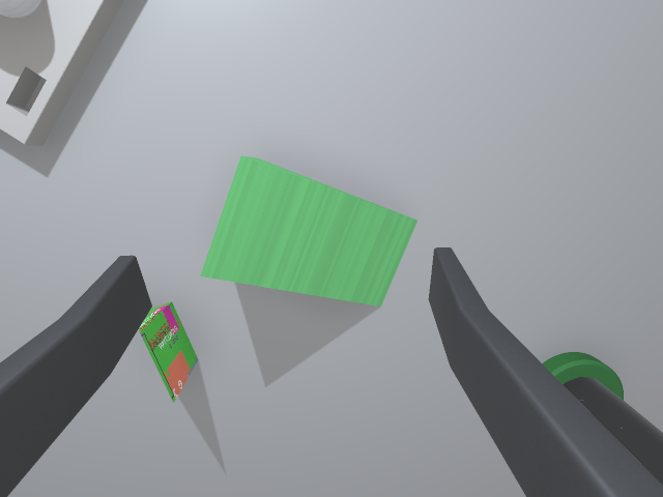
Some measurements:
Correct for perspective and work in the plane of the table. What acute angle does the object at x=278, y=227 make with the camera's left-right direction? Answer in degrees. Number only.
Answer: 21
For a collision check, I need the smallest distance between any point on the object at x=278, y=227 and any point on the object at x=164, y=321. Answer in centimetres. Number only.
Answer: 7
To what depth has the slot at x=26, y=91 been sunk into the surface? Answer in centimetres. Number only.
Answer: 2
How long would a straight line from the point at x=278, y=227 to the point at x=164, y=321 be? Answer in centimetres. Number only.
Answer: 14
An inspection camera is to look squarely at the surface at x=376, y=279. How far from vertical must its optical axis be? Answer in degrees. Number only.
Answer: 29
